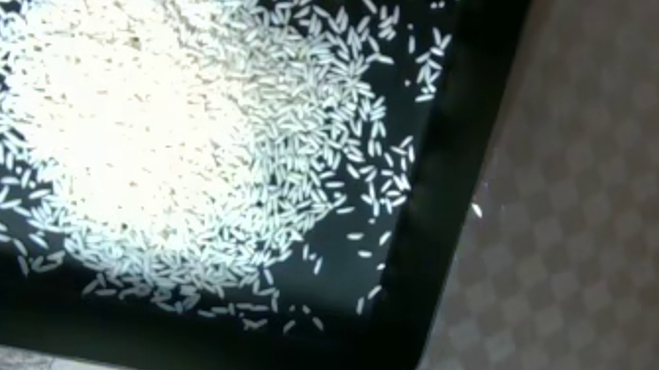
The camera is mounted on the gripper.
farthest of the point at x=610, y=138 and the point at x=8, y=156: the point at x=610, y=138
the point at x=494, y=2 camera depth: 24.4 centimetres
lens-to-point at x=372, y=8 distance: 24.3 centimetres
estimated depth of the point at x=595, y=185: 26.7 centimetres
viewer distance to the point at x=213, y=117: 23.6 centimetres
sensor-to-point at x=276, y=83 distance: 23.9 centimetres
